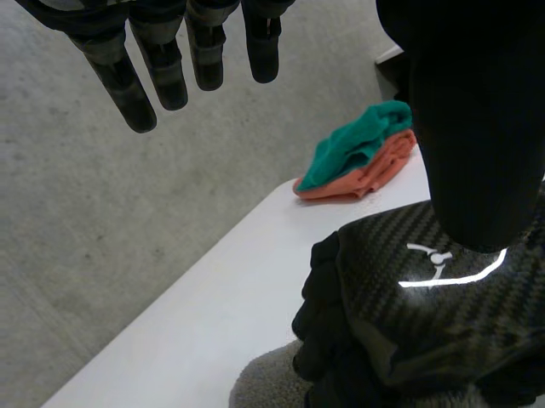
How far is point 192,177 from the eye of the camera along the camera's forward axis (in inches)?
31.13

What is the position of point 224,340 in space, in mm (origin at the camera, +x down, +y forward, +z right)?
(174, 433, -64)

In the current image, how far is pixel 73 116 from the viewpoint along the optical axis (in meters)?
0.622

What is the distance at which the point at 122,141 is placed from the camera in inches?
26.83

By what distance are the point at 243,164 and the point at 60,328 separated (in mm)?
556

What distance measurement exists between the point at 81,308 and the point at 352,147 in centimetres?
55.4

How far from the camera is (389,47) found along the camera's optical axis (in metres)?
1.793

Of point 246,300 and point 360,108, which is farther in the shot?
point 360,108

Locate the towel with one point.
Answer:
(265, 387)

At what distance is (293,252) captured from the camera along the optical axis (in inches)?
22.04

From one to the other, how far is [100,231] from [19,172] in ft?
0.530

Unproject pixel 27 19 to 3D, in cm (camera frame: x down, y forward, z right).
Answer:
(-33.3, 59.1, -43.7)

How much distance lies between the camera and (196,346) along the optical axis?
454 millimetres

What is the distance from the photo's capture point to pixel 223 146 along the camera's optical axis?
2.864ft

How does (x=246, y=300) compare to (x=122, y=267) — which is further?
(x=122, y=267)

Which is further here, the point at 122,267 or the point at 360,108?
the point at 360,108

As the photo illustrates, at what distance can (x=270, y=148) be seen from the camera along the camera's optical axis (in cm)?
99.9

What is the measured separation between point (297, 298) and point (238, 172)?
525mm
